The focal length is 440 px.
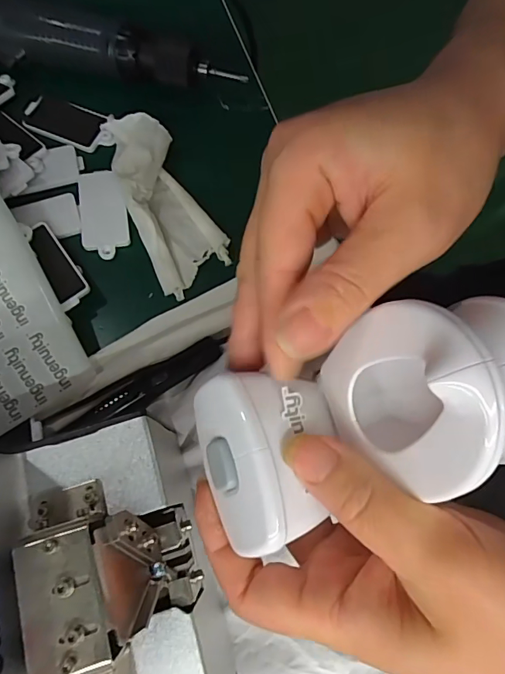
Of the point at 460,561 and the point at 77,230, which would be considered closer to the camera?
the point at 460,561

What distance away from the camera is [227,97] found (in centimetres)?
33.4

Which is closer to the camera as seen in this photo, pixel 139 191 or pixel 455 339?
pixel 455 339

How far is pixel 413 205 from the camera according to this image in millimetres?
139

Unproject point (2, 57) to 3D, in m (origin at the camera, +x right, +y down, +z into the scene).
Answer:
(-0.188, -0.210, 0.332)

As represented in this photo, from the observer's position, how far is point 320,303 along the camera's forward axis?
0.471 feet

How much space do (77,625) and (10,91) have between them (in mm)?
364

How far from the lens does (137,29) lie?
0.314 meters

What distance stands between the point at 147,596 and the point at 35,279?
7.42 inches

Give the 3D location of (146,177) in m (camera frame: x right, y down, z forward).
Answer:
(-0.072, -0.107, 0.296)

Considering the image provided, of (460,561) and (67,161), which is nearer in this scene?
(460,561)

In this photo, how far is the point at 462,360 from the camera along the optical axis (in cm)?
12.2

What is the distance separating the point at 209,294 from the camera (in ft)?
0.942

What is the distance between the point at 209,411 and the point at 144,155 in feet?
0.667

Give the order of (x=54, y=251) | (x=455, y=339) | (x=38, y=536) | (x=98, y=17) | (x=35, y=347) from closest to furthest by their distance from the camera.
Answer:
(x=455, y=339) < (x=38, y=536) < (x=35, y=347) < (x=54, y=251) < (x=98, y=17)

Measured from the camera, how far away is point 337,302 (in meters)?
0.143

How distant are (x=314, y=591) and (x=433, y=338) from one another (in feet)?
0.317

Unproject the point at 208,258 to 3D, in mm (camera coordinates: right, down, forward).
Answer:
(-30, -53, 298)

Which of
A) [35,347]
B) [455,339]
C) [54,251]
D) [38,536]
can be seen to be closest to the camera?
[455,339]

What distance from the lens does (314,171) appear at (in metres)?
0.142

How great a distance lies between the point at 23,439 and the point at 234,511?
0.141 meters

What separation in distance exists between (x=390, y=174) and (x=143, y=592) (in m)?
0.171

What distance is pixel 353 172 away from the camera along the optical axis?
14.2 cm
